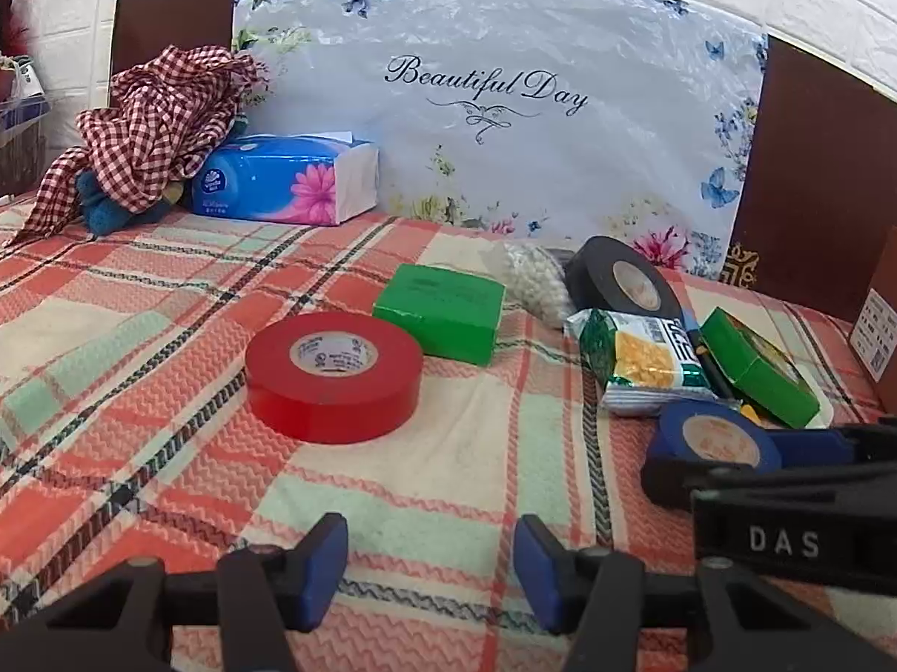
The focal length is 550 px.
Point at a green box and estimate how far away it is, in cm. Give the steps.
Position in the image: (442, 310)
Opposite edges: (377, 298), (498, 325)
Span in pixels = sqrt((498 - 377)^2 + (325 - 298)^2) = 124 px
Real span: about 5.8 cm
Depth = focal length * real span / span in pixels = 550 * 5.8 / 124 = 25.7 cm
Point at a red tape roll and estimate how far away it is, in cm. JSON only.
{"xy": [334, 377], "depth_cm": 20.6}
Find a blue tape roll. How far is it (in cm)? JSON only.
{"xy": [715, 435], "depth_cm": 19.8}
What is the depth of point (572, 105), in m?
0.401
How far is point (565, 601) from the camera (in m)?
0.094
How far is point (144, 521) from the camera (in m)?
0.149
